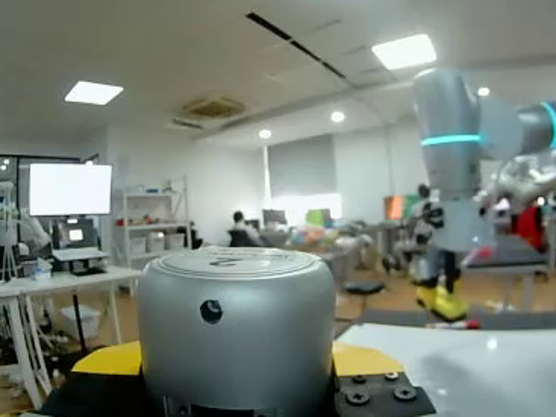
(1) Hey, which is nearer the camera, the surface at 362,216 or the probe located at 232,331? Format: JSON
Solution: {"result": "probe located at 232,331"}
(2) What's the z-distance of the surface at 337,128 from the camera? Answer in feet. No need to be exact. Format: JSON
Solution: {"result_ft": 17}
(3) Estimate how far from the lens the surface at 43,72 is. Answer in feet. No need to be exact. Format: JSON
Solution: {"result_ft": 8}
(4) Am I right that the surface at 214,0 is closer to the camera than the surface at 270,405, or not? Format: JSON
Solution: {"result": false}
